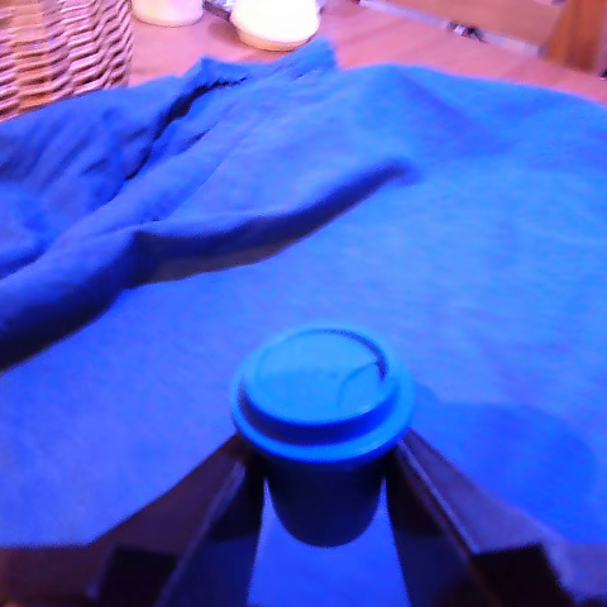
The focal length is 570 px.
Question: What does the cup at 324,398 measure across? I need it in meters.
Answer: approximately 0.031 meters

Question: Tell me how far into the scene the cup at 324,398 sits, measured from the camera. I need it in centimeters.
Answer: approximately 10.3 centimeters

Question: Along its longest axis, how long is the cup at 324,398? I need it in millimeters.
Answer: approximately 44 millimeters

